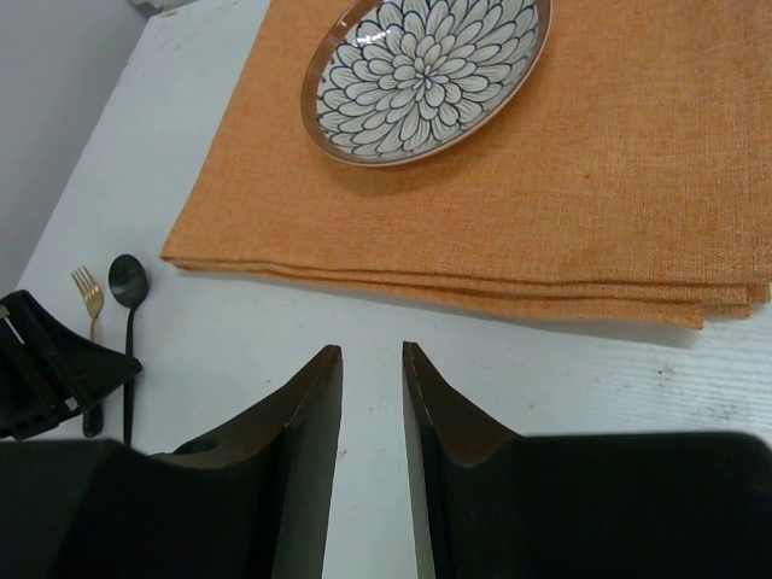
(1) does the gripper's pointing line pass within 3cm of the plate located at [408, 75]
Solution: No.
(2) How far does the TCP still need to travel forward to reach the level of the plate? Use cm. Leave out the unit.
Solution: 30.8
(3) How far to the left or right of where the gripper is pointing is the spoon? Use cm.
Solution: left: 24.8
(4) From this vantage point, how far off is the spoon? Use cm. Leave out the unit.
Solution: 46.2
